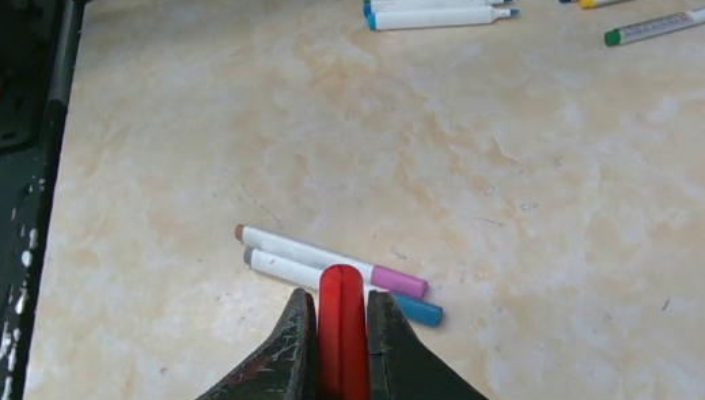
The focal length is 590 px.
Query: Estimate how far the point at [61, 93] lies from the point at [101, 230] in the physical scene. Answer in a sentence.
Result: The distance of the point at [101, 230] from the point at [61, 93] is about 15.1 cm.
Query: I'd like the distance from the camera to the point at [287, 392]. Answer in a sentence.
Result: In this image, the depth of the point at [287, 392] is roughly 8.3 cm.
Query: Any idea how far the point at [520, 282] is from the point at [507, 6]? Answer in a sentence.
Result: In the real scene, the point at [520, 282] and the point at [507, 6] are separated by 22.8 cm, point to point.
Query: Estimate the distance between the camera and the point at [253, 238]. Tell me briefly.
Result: The point at [253, 238] is at a depth of 35.7 cm.
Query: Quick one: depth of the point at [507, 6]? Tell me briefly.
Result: The point at [507, 6] is at a depth of 44.3 cm.
